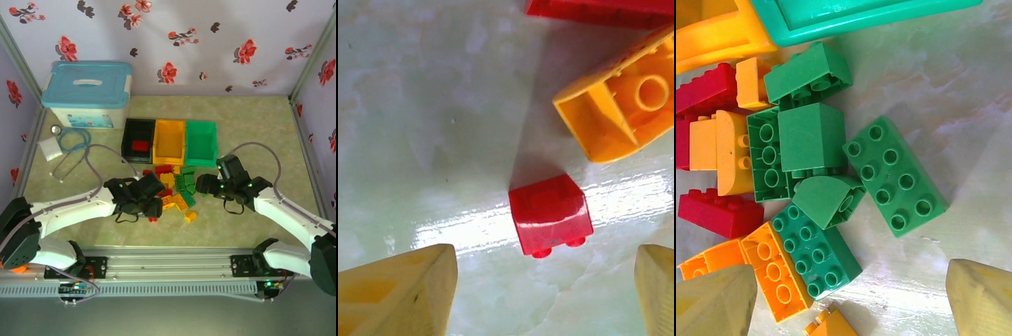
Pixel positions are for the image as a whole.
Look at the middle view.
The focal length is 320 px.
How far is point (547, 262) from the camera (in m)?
0.169
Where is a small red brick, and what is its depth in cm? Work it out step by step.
Pixel: (550, 214)
Opposite edges: (516, 227), (586, 205)
Apparent size = sqrt((586 - 516)**2 + (227 - 205)**2) = 73 px
Actual size ~ 3.2 cm
Depth = focal length * actual size / apparent size = 320 * 3.2 / 73 = 14.0 cm
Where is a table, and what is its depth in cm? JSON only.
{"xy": [379, 109], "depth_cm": 14.4}
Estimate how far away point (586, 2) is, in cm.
12.1
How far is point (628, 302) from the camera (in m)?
0.180
